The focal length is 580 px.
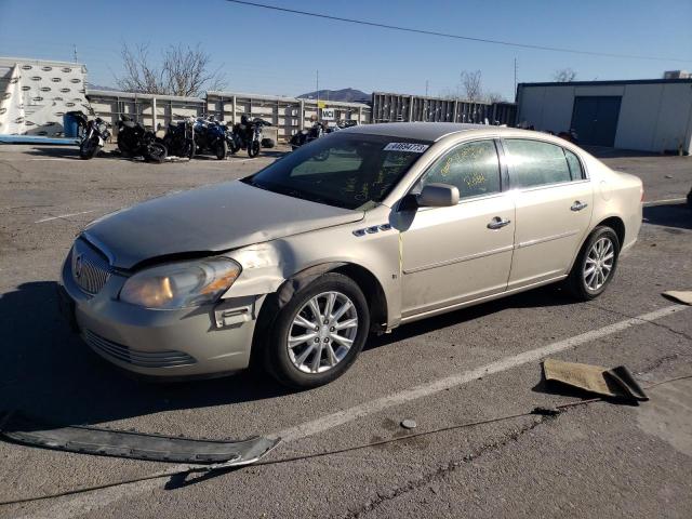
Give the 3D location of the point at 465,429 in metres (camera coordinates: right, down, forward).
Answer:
(0.66, 0.95, 3.23)

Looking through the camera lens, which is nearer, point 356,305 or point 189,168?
point 356,305

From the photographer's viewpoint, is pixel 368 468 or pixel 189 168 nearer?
pixel 368 468

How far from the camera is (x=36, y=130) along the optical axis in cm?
1912

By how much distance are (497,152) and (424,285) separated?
1307 mm

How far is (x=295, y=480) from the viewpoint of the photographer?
2732mm

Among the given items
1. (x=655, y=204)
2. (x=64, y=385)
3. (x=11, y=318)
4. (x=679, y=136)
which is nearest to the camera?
(x=64, y=385)

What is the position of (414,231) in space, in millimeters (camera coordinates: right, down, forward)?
(453, -182, 3826)

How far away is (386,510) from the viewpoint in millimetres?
2561

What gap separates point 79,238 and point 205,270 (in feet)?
3.83

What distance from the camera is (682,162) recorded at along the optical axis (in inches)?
914

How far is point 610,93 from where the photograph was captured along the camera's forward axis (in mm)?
29375

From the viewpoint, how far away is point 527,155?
4707 millimetres

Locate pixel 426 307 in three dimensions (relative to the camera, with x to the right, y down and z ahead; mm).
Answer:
(563, 336, 4055)

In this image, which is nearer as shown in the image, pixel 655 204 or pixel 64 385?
pixel 64 385

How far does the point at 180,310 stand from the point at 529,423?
2.05 metres

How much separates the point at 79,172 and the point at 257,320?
35.2ft

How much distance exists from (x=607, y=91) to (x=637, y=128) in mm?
2634

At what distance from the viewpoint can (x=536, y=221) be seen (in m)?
4.60

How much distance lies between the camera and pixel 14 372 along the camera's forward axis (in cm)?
356

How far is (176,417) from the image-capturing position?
3205 millimetres

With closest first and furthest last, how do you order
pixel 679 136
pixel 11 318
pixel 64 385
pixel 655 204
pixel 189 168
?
pixel 64 385 → pixel 11 318 → pixel 655 204 → pixel 189 168 → pixel 679 136

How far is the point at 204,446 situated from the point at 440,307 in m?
1.94
